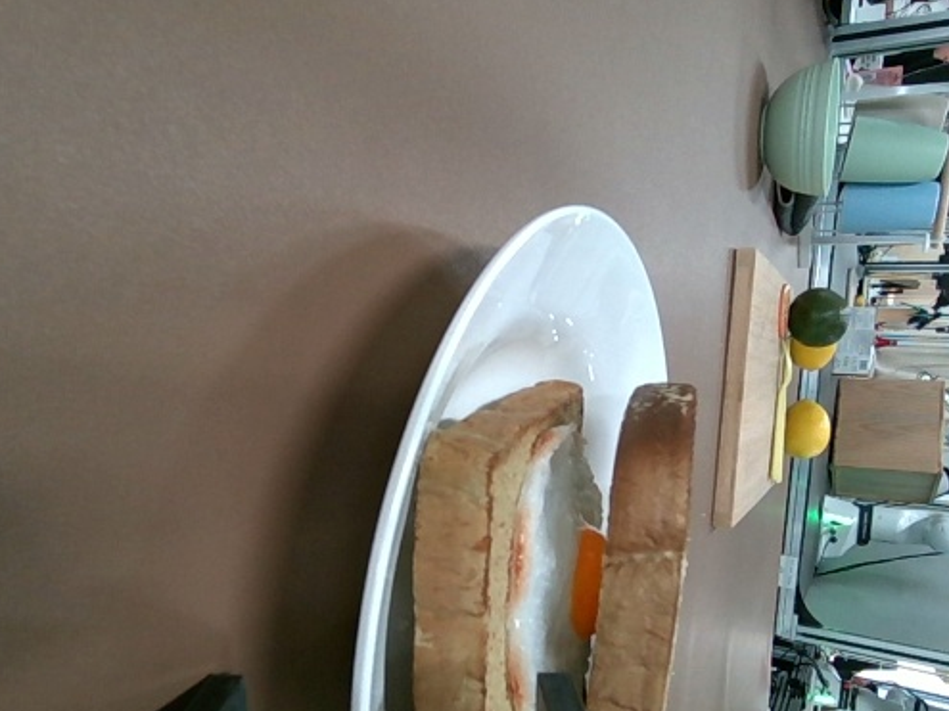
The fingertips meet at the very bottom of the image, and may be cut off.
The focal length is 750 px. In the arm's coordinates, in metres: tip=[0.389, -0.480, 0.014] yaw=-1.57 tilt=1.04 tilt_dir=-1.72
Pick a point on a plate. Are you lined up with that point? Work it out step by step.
Plate: at (558, 307)
Spot straight below the gripper: (388, 706)
Offset right in the picture ≈ 0.106 m
Offset up in the picture ≈ 0.081 m
Picture right, in the arm's axes = (cos(yaw), sin(yaw)) = (cos(-1.57), sin(-1.57)) = (0.001, -1.000)
Picture up, in the arm's axes = (-sin(yaw), cos(yaw)) = (1.000, 0.001)
Move = offset right × picture right + offset up × picture up = 0.106 × (0.001, -1.000) + 0.081 × (1.000, 0.001) = (0.081, -0.106) m
New position = tip + move = (0.389, -0.480) + (0.081, -0.106) = (0.470, -0.586) m
Distance to move = √(0.081² + (-0.106)²) = 0.133 m
Lined up (within 0.02 m)? 0.133 ≥ 0.02, so no
